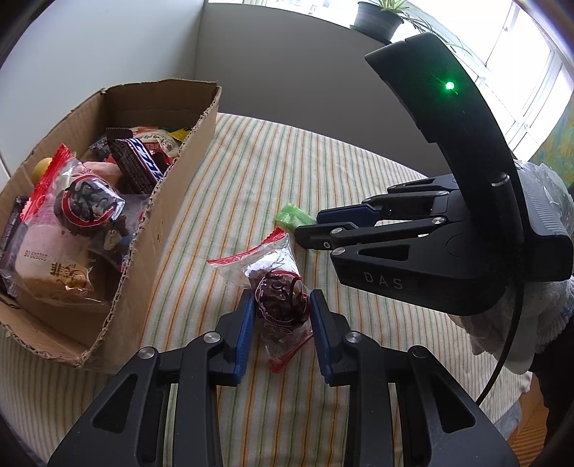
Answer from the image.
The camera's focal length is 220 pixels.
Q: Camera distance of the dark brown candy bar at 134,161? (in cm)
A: 11.6
